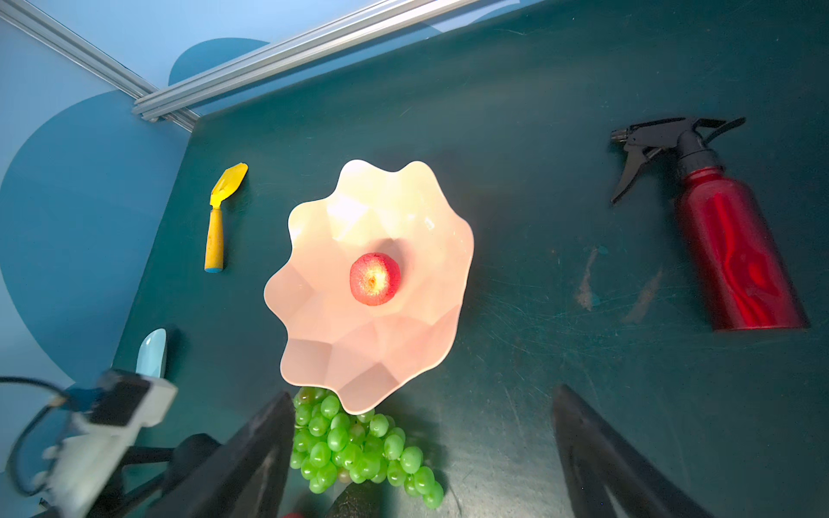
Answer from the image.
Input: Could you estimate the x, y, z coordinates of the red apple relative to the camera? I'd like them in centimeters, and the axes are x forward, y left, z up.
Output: (32.3, 4.2, -2.6)
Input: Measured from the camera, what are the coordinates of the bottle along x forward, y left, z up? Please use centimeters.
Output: (20.2, -23.3, -3.3)
